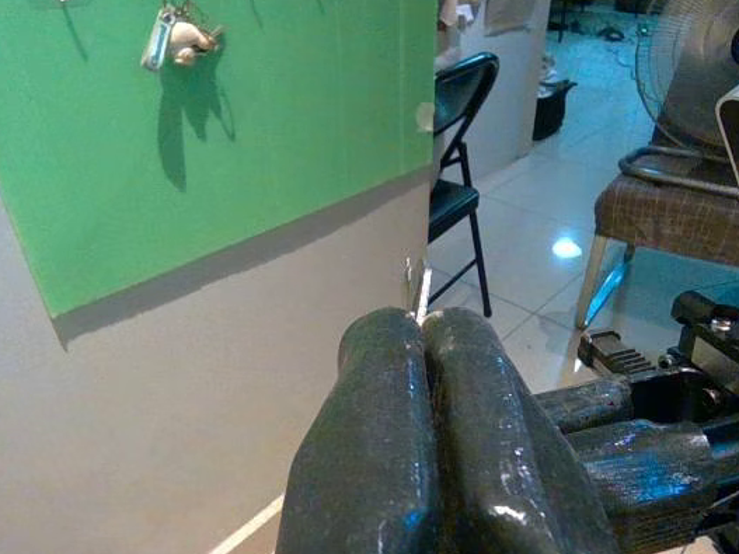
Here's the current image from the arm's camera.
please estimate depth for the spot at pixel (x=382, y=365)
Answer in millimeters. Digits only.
74

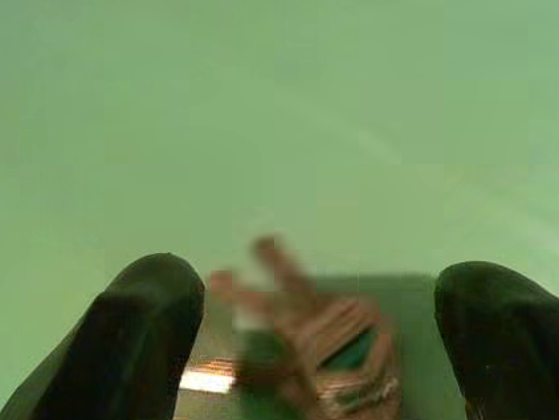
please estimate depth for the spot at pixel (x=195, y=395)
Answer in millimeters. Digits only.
111

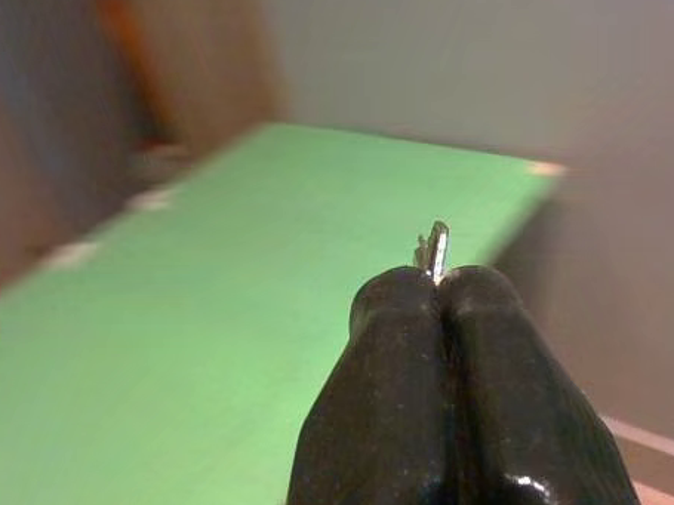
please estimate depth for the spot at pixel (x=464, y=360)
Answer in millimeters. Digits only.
68

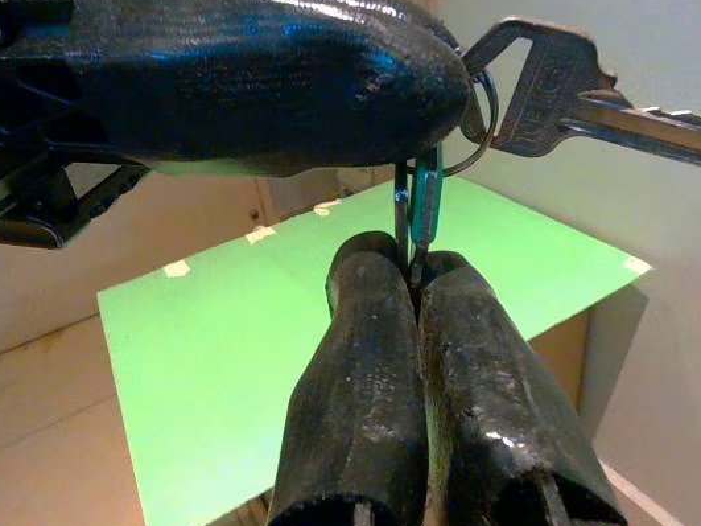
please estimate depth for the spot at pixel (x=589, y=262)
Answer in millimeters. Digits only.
679

